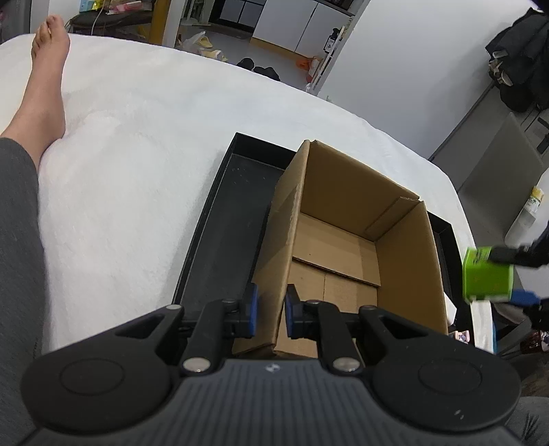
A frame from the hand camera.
How far is the spot at (490, 240) from where the picture was taken? 64.5 cm
How far is the spot at (236, 309) from where the picture was taken? 10.7 cm
How far is the spot at (222, 156) from where the picture was taken? 33.9 cm
How far is the spot at (184, 35) from where the picture was taken? 179.6 cm
How far is the spot at (149, 175) from where the picture was taken? 27.8 cm
How far is the spot at (101, 392) from where the picture was taken? 4.1 cm
